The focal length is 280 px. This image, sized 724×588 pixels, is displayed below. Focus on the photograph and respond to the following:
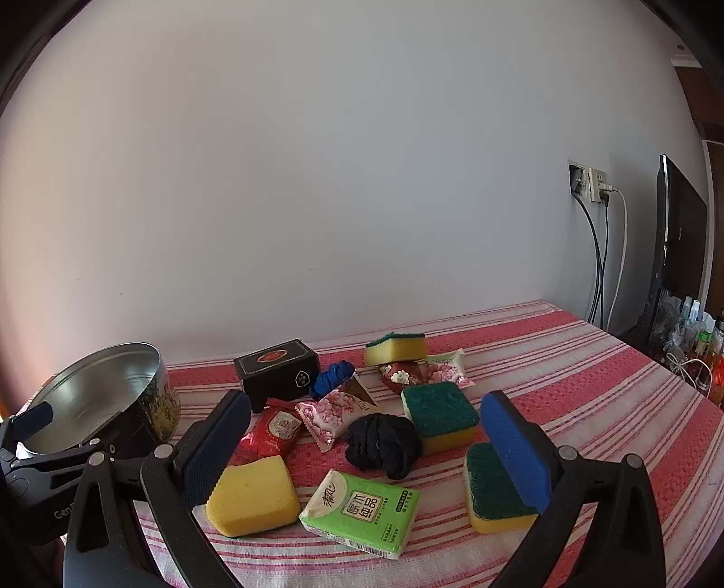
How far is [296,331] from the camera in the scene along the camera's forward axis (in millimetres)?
456

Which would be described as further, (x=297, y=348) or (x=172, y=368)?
(x=172, y=368)

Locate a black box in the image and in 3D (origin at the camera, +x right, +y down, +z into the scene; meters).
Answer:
(278,371), at (-0.101, 0.078, 0.313)

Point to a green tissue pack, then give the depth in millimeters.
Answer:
[362,511], 148 millimeters

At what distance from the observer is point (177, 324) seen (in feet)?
1.35

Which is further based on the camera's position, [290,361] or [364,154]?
[364,154]

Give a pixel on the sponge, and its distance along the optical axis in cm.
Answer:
(254, 495), 16.3 cm

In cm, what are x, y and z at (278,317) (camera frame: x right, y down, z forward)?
(-14.0, 1.9, 44.2)

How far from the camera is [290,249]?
40.8 centimetres

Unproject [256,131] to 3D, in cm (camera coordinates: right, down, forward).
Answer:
(-15.8, -25.5, 33.1)

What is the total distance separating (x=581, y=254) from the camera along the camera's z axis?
52.9 centimetres

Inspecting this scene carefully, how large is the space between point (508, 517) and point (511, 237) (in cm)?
47.7

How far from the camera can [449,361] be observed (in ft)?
1.14

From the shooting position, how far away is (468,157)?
404 mm

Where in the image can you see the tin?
[104, 398]

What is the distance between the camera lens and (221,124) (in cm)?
31.4

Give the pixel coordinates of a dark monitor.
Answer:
(679, 244)

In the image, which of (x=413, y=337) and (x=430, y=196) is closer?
(x=413, y=337)

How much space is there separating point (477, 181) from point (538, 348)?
0.963ft

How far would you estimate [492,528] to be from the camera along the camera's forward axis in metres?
0.13

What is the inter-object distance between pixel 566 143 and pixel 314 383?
2.291 feet

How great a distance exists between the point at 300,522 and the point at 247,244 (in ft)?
1.21
